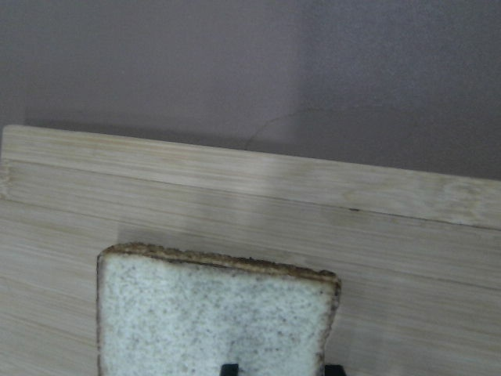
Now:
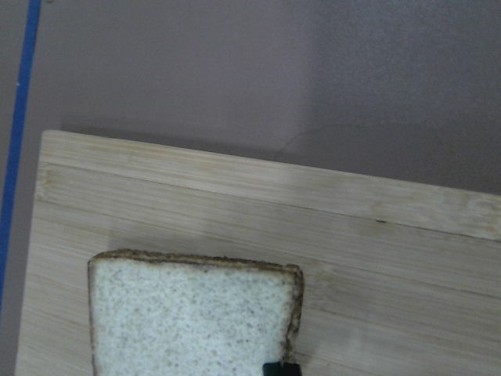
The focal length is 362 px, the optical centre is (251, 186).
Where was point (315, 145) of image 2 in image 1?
[287, 132]
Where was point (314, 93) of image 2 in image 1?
[284, 77]
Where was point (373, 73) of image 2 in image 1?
[344, 53]
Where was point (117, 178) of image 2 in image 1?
[80, 173]
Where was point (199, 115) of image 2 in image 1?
[166, 104]
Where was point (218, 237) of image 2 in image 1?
[186, 232]
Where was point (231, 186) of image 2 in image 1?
[199, 177]
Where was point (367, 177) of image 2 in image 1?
[339, 163]
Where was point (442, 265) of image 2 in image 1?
[419, 253]
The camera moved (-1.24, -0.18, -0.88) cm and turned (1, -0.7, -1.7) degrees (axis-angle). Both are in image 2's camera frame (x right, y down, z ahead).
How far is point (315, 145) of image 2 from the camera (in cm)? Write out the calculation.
In image 1: (287, 132)
Lens distortion: small
With the camera's turn undone = (287, 132) rotated by (-1, 0.7, 1.7) degrees = (293, 140)
Parallax in x = 293 − 315 = -22 px
Pixels from centre = 293 − 251 = 42 px
Depth = (focal length × move right − pixels from centre × move ahead) / parallax = (362 × (-1.24) − 42 × (-0.88)) / (-22) = (-448.88 − (-36.96)) / (-22) = -411.92 / (-22) = 18.7 cm
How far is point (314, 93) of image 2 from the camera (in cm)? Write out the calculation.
In image 1: (284, 77)
Lens distortion: small
With the camera's turn undone = (284, 77) rotated by (-1, 0.7, 1.7) degrees = (291, 85)
Parallax in x = 291 − 314 = -23 px
Pixels from centre = 291 − 251 = 40 px
Depth = (focal length × move right − pixels from centre × move ahead) / parallax = (362 × (-1.24) − 40 × (-0.88)) / (-23) = (-448.88 − (-35.2)) / (-23) = -413.68 / (-23) = 18.0 cm
